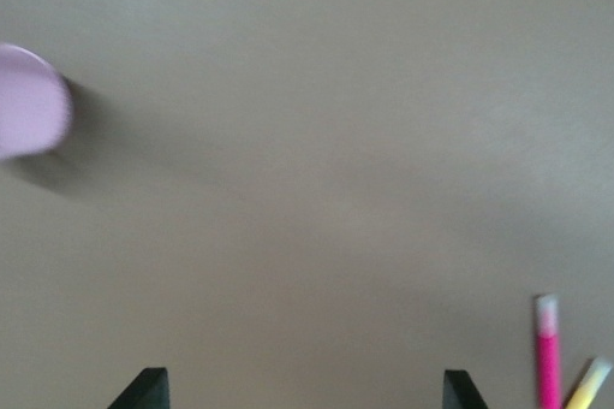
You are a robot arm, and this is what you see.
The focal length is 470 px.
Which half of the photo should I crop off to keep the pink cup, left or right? right
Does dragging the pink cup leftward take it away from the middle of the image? yes
